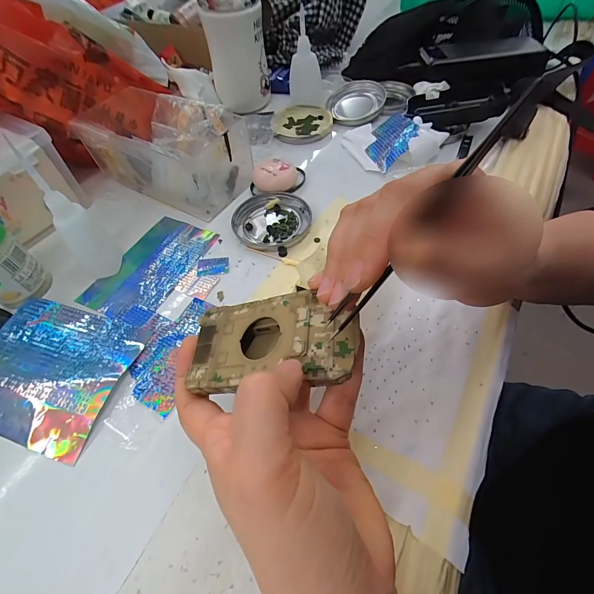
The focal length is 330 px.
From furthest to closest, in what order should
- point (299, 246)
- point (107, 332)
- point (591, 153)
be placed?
point (591, 153) → point (299, 246) → point (107, 332)

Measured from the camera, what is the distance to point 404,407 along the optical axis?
226mm

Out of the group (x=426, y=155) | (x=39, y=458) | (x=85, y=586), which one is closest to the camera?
(x=85, y=586)

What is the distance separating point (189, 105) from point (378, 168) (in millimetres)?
215

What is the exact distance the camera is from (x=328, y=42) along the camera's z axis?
1.771ft

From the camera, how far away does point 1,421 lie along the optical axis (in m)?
0.24

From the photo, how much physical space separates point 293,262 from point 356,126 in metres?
0.24

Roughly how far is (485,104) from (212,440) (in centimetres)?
46.9

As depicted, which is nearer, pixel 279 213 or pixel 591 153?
pixel 279 213

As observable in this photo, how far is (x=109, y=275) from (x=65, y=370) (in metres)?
0.10

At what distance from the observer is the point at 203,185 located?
332mm

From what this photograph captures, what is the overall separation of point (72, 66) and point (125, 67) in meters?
0.07

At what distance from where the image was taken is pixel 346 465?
0.16 m

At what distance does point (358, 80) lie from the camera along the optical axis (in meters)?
0.46

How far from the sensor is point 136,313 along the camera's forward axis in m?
0.29

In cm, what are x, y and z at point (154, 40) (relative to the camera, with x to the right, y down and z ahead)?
(-22.2, -40.0, 51.7)

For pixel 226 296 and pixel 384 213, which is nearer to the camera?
pixel 384 213

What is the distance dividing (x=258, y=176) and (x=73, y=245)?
189 mm

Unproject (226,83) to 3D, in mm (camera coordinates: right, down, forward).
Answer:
(-95, -290, 449)

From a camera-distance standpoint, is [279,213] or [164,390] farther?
[279,213]

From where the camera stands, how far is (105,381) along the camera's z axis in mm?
248

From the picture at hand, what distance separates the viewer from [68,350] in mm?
264

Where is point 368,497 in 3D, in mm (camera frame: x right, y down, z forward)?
(31, 88, 145)
